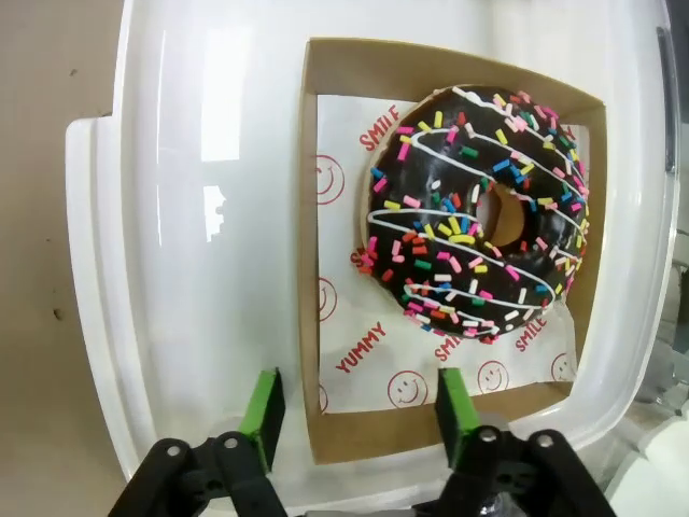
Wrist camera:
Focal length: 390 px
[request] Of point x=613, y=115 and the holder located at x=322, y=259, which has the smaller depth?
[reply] the holder located at x=322, y=259
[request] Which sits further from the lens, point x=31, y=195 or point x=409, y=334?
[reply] point x=409, y=334
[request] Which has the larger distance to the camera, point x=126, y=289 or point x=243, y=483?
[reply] point x=126, y=289
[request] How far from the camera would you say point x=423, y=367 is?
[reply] 0.163 m
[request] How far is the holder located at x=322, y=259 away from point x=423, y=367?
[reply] 0.069 m
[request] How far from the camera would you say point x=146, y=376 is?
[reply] 0.121 m
